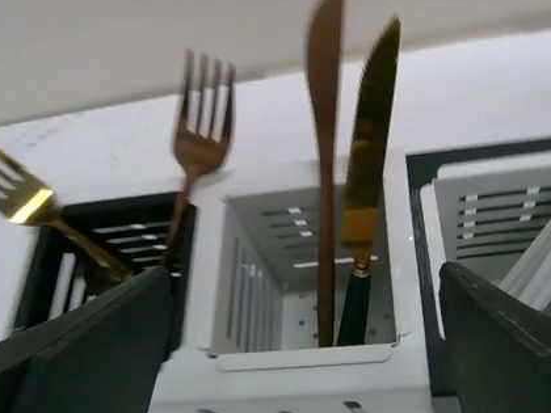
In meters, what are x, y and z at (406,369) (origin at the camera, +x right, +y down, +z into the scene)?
(0.047, 0.059, 0.184)

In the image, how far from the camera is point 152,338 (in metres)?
0.136

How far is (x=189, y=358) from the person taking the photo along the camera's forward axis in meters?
0.209

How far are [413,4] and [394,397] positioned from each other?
32.4 centimetres

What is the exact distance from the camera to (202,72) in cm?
21.4

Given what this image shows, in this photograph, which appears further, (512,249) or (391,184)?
(512,249)

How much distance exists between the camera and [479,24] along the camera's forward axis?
16.54 inches

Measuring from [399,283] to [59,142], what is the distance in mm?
395

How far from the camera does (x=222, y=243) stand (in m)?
0.234

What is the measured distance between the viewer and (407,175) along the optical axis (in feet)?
0.735

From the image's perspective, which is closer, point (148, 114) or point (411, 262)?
point (411, 262)

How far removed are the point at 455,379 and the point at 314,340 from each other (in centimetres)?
18.6

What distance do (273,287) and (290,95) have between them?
0.664 ft

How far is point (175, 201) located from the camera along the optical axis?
25.1 centimetres

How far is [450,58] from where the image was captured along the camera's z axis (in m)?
0.421

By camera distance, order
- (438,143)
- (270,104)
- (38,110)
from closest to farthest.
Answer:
(438,143)
(270,104)
(38,110)

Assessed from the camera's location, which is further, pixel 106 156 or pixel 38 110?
pixel 38 110

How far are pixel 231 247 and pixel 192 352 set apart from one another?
2.11 inches

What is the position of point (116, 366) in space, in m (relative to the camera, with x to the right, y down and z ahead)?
(-0.034, 0.034, 0.113)

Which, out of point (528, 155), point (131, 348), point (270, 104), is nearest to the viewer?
point (131, 348)

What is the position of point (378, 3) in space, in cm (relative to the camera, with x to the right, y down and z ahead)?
(8.2, -16.1, 40.6)

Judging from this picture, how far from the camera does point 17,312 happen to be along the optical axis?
0.243 meters

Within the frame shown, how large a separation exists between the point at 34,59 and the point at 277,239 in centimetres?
31.0
